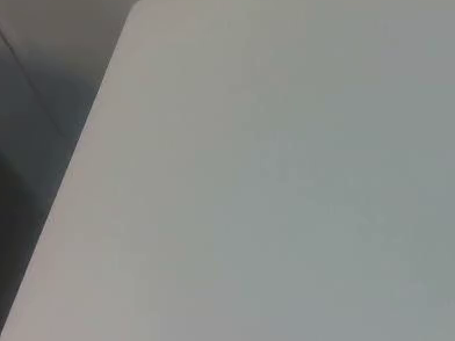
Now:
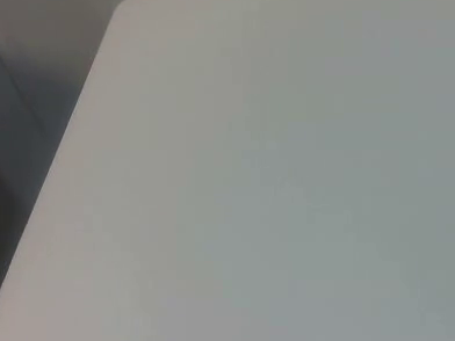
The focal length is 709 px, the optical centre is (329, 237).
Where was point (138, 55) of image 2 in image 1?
[154, 55]
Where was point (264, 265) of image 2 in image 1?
[279, 263]
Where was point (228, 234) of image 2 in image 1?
[243, 233]
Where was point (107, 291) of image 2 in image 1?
[125, 289]
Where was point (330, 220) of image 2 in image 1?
[345, 219]
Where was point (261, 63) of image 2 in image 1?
[276, 62]
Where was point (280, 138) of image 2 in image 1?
[294, 137]
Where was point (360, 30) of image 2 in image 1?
[374, 29]
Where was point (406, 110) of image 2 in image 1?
[421, 108]
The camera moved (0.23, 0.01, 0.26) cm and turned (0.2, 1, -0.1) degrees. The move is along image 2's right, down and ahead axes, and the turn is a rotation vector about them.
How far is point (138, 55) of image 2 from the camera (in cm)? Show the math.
Same point in image 1: (154, 55)
Lens distortion: small
With the camera's turn undone = (154, 55) rotated by (-0.2, -1, 0.1) degrees = (141, 57)
Parallax in x = 141 - 138 = 3 px, too small to triangulate
Depth ~ 69.8 cm
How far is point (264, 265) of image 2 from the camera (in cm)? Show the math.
Same point in image 1: (279, 263)
Lens distortion: small
With the camera's turn undone = (279, 263) rotated by (-0.2, -1, 0.1) degrees = (266, 265)
Parallax in x = 266 - 264 = 2 px, too small to triangulate
Depth ~ 51.1 cm
